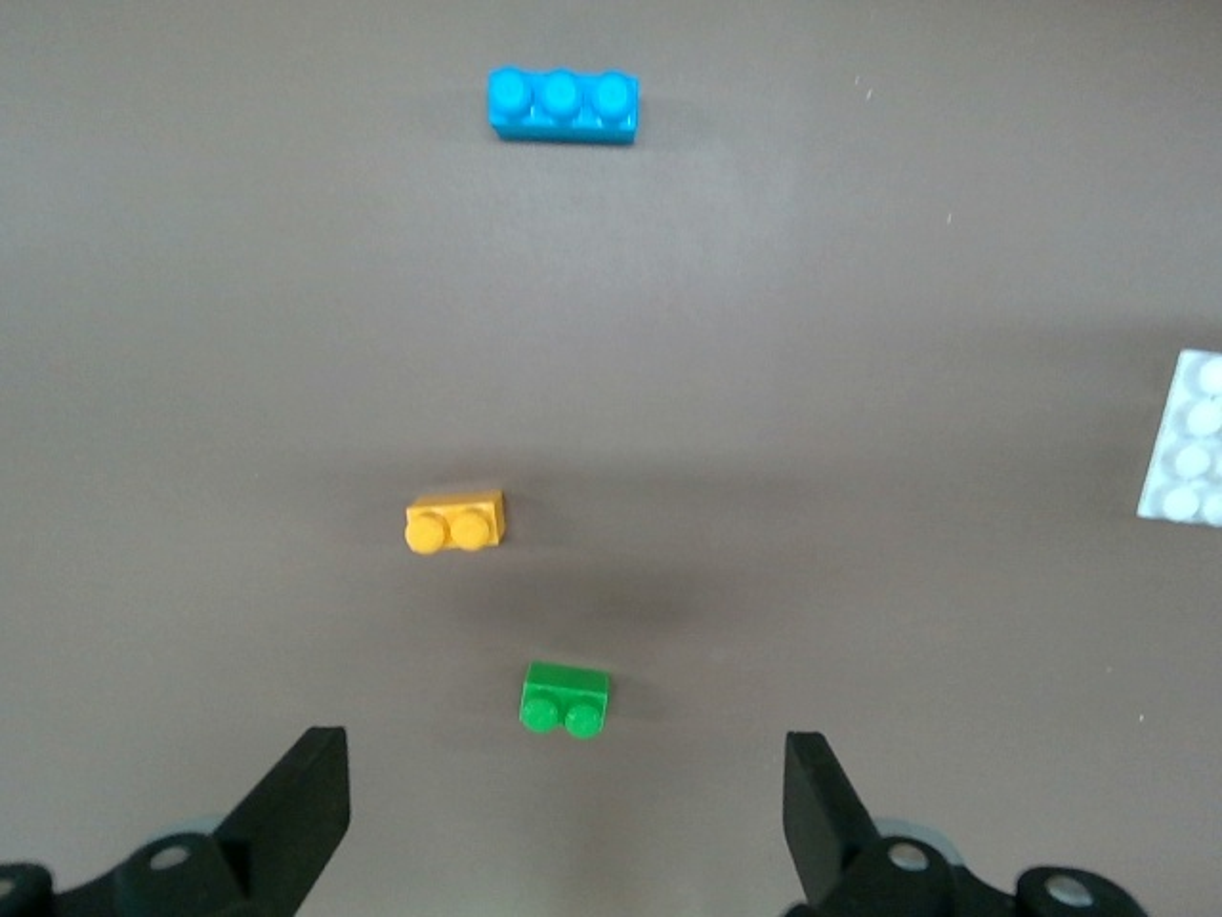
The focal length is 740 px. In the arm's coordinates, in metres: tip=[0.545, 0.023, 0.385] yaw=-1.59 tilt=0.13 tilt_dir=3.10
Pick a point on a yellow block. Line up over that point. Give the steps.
Yellow block: pixel (443, 520)
Going straight down, the gripper lands at: (604, 437)
Offset right in the image ≈ -0.112 m
Offset up in the image ≈ -0.048 m
Image right, in the arm's axes = (cos(yaw), sin(yaw)) = (cos(-1.59), sin(-1.59)) = (-0.019, -1.000)
Image up, in the arm's axes = (-sin(yaw), cos(yaw)) = (1.000, -0.019)
Move = offset right × image right + offset up × image up = -0.112 × (-0.019, -1.000) + (-0.048) × (1.000, -0.019) = (-0.046, 0.113) m
New position = tip + move = (0.545, 0.023) + (-0.046, 0.113) = (0.499, 0.136) m
Length of the move = √((-0.046)² + 0.113²) = 0.122 m
Already lined up (within 0.02 m)? 0.122 ≥ 0.02, so no
